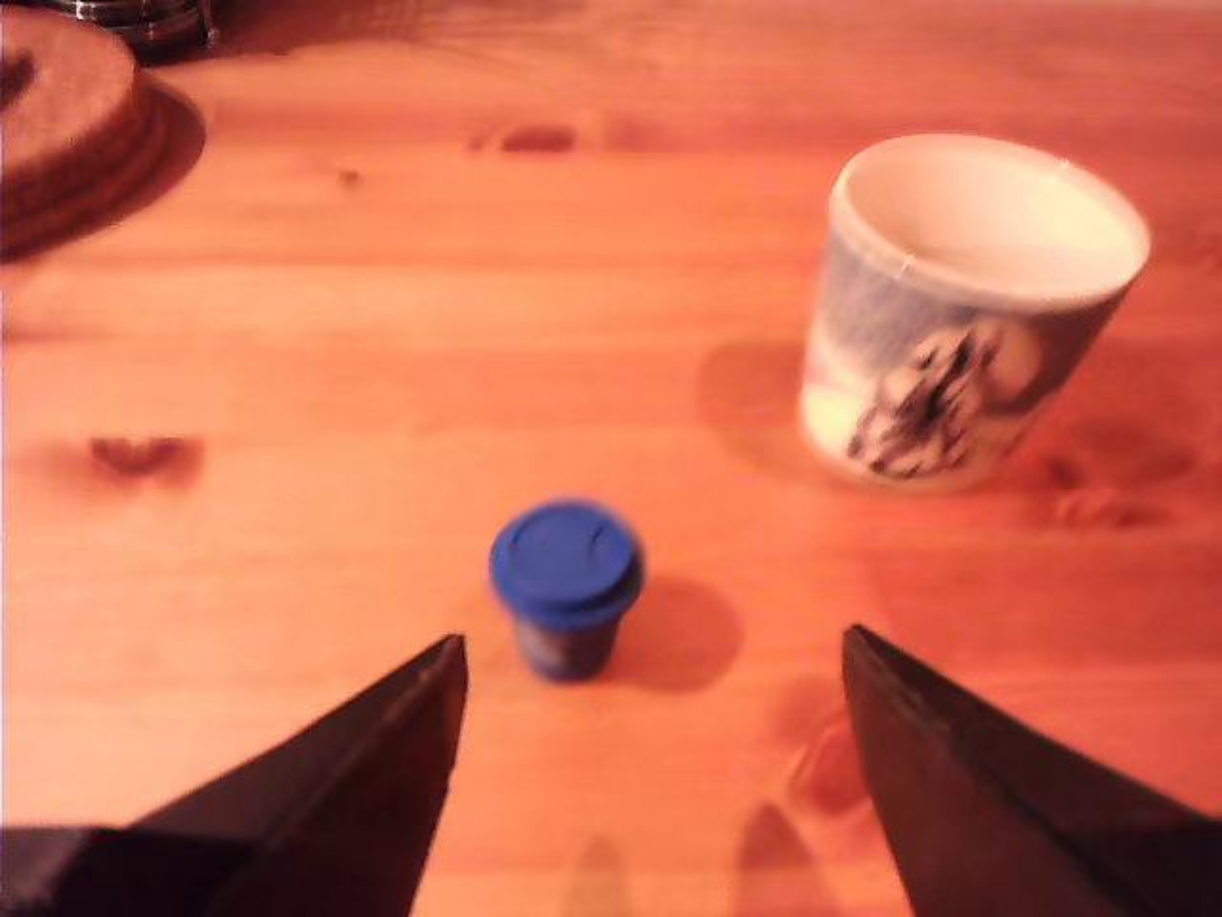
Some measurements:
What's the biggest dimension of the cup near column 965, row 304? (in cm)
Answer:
close to 10.6 centimetres
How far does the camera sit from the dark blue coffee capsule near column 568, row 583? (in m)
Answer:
I'd estimate 0.176 metres.
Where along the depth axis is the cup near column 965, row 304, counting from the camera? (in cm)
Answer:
The camera is 21.8 centimetres from the cup near column 965, row 304.
